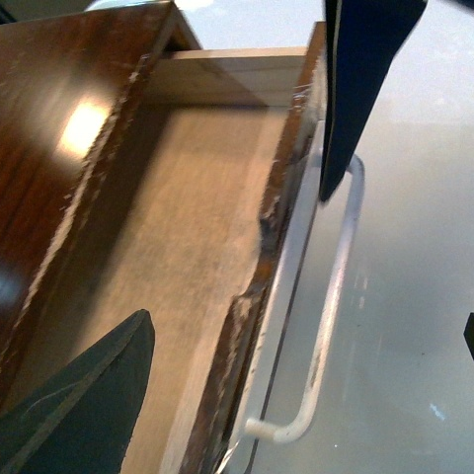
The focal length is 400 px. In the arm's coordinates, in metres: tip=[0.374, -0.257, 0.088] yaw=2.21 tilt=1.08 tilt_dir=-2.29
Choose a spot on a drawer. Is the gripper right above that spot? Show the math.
Drawer: pixel (182, 247)
Spot straight below the gripper: (390, 418)
Error right in the image ≈ -0.109 m
Error up in the image ≈ 0.093 m
Image right, in the arm's axes = (cos(yaw), sin(yaw)) = (cos(2.21), sin(2.21)) = (-0.597, 0.803)
Image up, in the arm's axes = (-sin(yaw), cos(yaw)) = (-0.803, -0.597)
Move = error right × image right + error up × image up = -0.109 × (-0.597, 0.803) + 0.093 × (-0.803, -0.597) = (-0.010, -0.143) m
Goal = tip + move = (0.374, -0.257) + (-0.010, -0.143) = (0.364, -0.400) m
Distance to move = √((-0.010)² + (-0.143)²) = 0.143 m
Lined up (within 0.02 m)? 0.143 ≥ 0.02, so no
